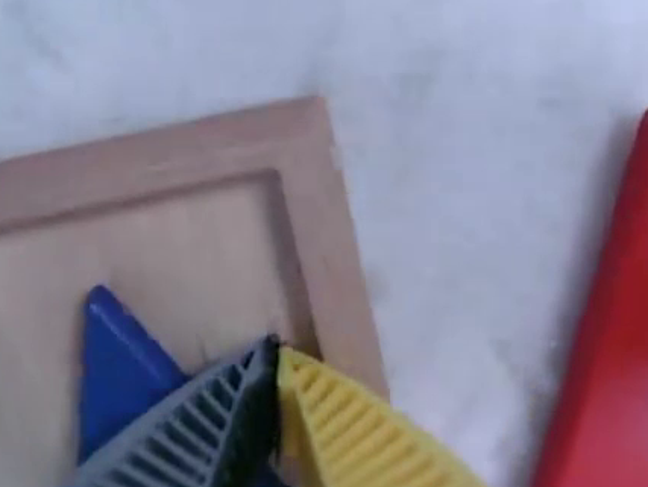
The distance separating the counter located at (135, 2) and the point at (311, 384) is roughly 69 mm.
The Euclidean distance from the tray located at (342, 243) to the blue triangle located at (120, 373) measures 44 mm.
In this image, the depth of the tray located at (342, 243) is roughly 117 mm.
